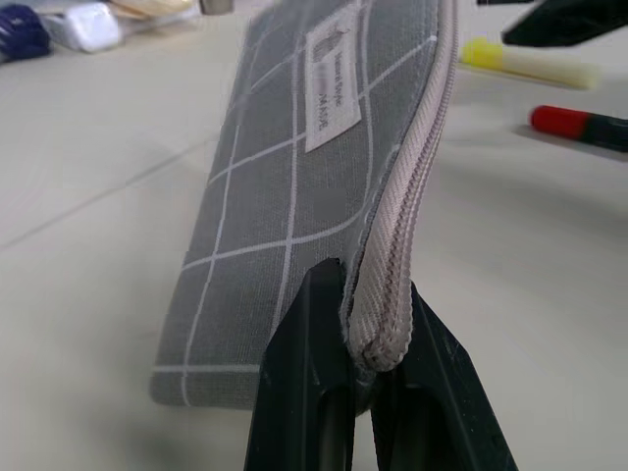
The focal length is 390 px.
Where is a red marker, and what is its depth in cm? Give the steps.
Location: (599, 130)
Edge pixels: (577, 141), (583, 112)
Apparent span = √((583 - 577)² + (141 - 112)²) = 30 px
True span ≈ 1.8 cm
Depth = focal length × true span / apparent span = 390 × 1.8 / 30 = 23.4 cm
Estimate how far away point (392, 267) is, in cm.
6.5
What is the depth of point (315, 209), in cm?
11.7
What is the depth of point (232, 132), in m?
0.188
